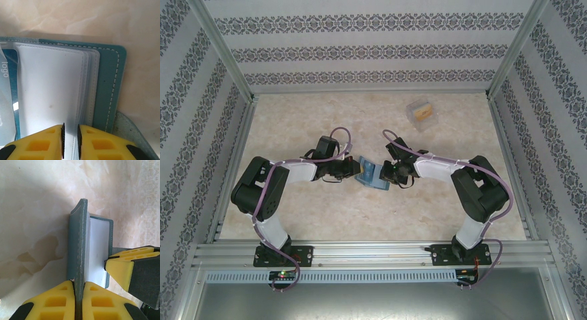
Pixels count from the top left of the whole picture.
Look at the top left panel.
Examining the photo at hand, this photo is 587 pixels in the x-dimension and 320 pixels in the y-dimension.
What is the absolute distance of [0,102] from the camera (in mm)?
99

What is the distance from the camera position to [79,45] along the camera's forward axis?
0.270 feet

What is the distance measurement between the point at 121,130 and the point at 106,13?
0.231 ft

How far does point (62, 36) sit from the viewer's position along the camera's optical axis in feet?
0.284

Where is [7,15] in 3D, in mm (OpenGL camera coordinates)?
(-58, 51, -100)

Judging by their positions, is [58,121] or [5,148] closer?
[5,148]

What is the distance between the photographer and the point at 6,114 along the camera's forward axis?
0.340 ft

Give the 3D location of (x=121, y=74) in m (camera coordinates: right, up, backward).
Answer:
(0.024, 0.003, -0.078)

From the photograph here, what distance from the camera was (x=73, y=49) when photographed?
0.080m

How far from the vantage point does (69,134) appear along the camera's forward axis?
9.7cm

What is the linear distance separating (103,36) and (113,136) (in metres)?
0.056

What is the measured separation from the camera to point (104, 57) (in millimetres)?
77

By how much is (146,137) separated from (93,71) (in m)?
0.054

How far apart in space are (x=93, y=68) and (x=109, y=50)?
0.013 m

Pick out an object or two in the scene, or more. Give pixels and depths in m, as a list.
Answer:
- card holder (110, 86): 0.081 m

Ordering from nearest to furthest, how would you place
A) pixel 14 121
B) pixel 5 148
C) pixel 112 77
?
pixel 5 148, pixel 112 77, pixel 14 121

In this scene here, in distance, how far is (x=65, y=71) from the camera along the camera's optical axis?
3.34 inches

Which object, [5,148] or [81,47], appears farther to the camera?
[81,47]
